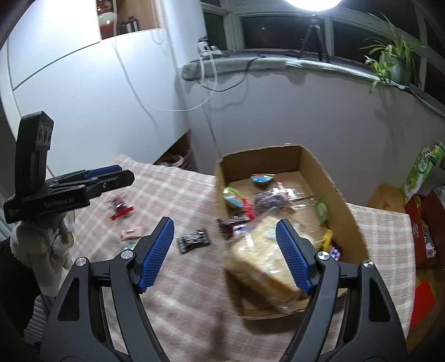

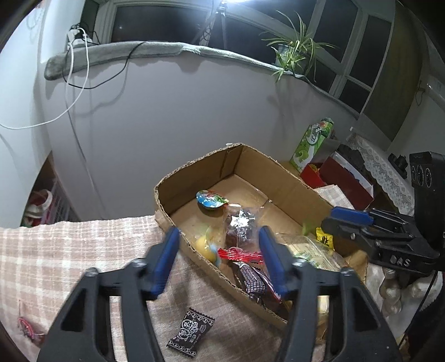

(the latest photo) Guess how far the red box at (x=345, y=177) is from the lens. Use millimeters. roughly 607 millimetres
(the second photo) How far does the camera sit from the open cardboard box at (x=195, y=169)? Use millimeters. roughly 200 millimetres
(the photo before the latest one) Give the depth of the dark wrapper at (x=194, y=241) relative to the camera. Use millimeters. roughly 245 millimetres
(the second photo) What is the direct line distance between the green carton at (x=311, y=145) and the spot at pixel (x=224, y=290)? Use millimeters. roughly 785 millimetres
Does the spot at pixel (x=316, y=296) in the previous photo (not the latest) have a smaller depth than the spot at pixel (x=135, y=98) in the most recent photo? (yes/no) yes
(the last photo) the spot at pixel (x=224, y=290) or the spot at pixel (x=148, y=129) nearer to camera the spot at pixel (x=224, y=290)
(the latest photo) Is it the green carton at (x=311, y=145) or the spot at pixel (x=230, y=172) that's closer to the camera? the spot at pixel (x=230, y=172)
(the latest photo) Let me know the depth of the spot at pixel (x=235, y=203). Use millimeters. roughly 243 millimetres
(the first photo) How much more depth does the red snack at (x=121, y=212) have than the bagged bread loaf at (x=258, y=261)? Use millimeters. roughly 153 millimetres
